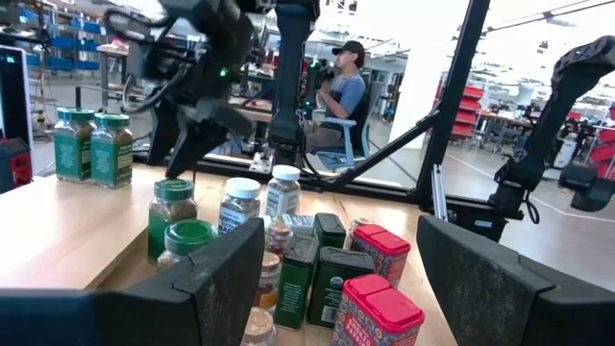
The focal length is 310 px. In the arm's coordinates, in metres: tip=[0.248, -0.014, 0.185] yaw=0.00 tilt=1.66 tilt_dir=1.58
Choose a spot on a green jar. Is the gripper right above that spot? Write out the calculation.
Green jar: at (174, 207)
Where the gripper would land: below the image
Gap right in the image: about -0.146 m
Gap up in the image: about 0.224 m
Image right, in the arm's axes = (cos(yaw), sin(yaw)) = (cos(0.00), sin(0.00)) = (1.000, 0.000)
Image up, in the arm's axes = (-sin(yaw), cos(yaw)) = (0.000, 1.000)
Move = gap right * image right + gap up * image up = -0.146 * (1.000, 0.000) + 0.224 * (0.000, 1.000) = (-0.146, 0.224) m
New position = tip + move = (0.248, -0.014) + (-0.146, 0.224) = (0.102, 0.210) m
Distance to move = sqrt((-0.146)^2 + 0.224^2) = 0.267 m
Lined up (within 0.02 m)? 0.267 >= 0.02, so no
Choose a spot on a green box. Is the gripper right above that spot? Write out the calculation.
Green box: at (344, 264)
Where the gripper would land: below the image
Gap right in the image: about 0.045 m
Gap up in the image: about 0.181 m
Image right, in the arm's axes = (cos(yaw), sin(yaw)) = (cos(0.00), sin(0.00)) = (1.000, 0.000)
Image up, in the arm's axes = (-sin(yaw), cos(yaw)) = (0.000, 1.000)
Move = gap right * image right + gap up * image up = 0.045 * (1.000, 0.000) + 0.181 * (0.000, 1.000) = (0.045, 0.181) m
New position = tip + move = (0.248, -0.014) + (0.045, 0.181) = (0.293, 0.167) m
Distance to move = sqrt(0.045^2 + 0.181^2) = 0.187 m
Lined up (within 0.02 m)? 0.187 >= 0.02, so no
